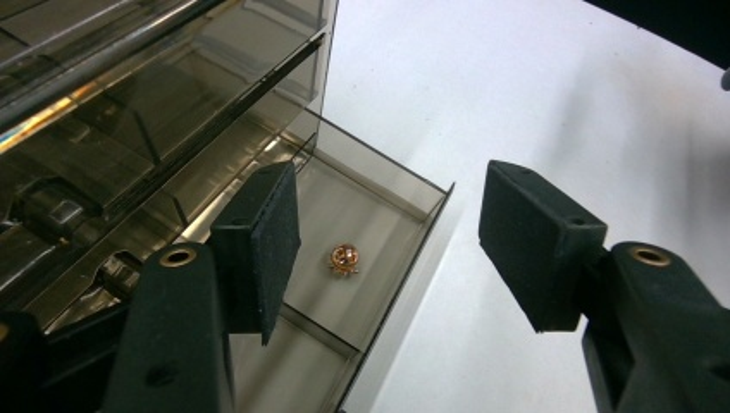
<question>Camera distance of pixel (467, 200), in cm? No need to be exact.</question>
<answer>20cm</answer>
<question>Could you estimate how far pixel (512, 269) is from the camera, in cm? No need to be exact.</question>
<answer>8cm</answer>
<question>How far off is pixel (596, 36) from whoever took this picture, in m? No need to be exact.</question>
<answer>0.31m</answer>
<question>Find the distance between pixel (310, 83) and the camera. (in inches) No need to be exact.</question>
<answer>6in</answer>
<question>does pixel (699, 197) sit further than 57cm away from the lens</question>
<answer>no</answer>
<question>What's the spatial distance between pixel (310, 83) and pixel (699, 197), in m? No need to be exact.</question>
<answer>0.26m</answer>
